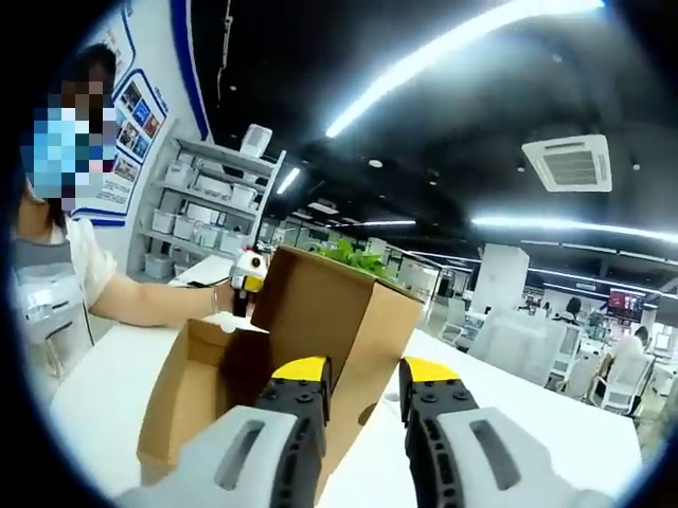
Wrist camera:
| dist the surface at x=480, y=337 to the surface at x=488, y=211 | 10.8 feet |
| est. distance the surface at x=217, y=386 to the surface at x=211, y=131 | 14.9 feet |
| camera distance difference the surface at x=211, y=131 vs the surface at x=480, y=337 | 6.7 feet |
